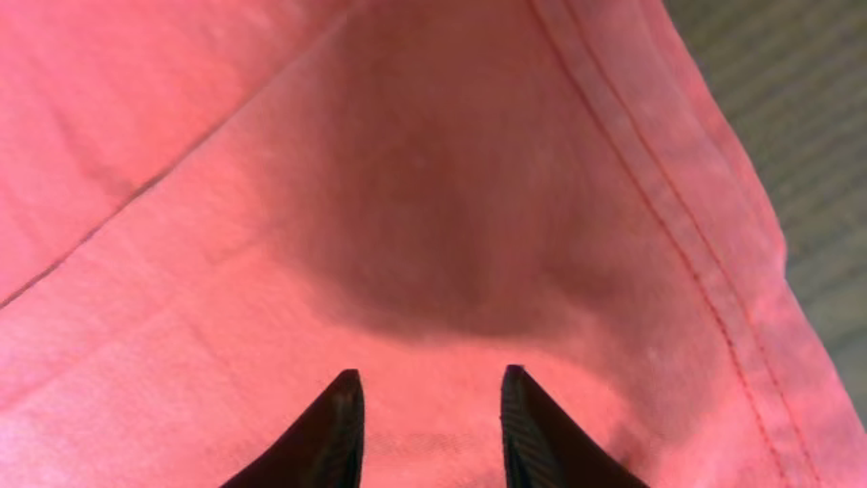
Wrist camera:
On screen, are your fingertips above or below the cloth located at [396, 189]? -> below
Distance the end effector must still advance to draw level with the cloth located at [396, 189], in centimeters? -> about 3.4 cm
